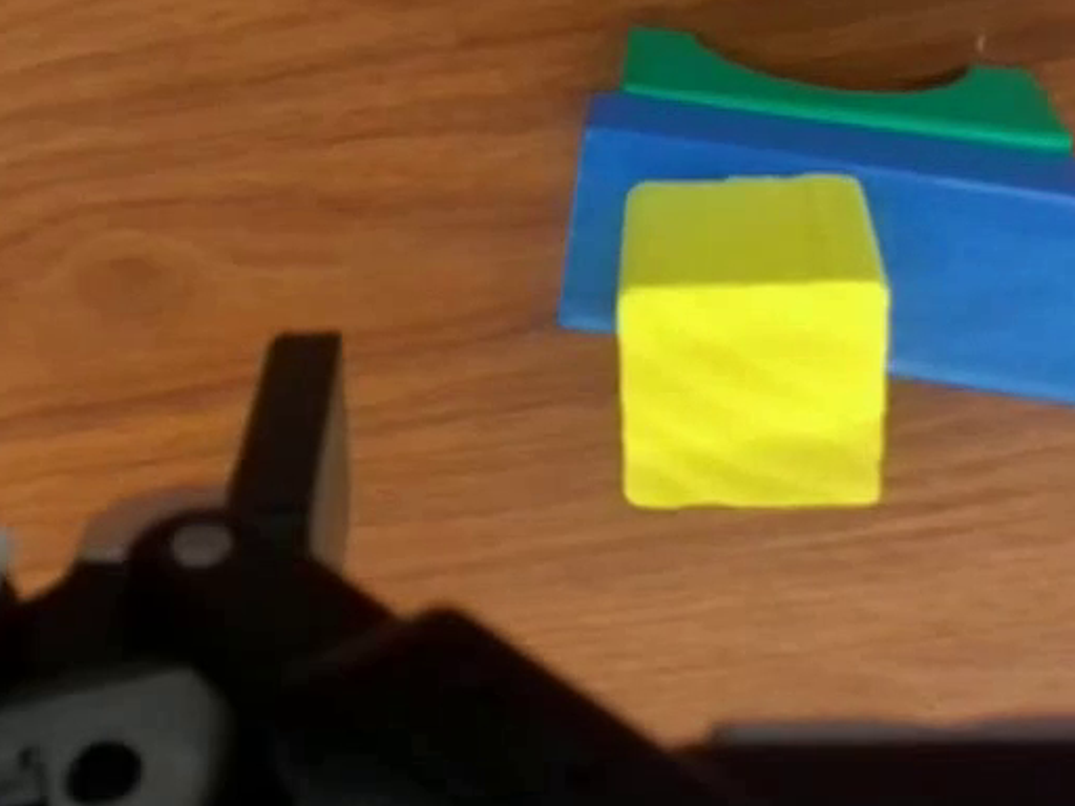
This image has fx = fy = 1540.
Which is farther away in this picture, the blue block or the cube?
blue block

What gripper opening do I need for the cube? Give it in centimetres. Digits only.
2.8

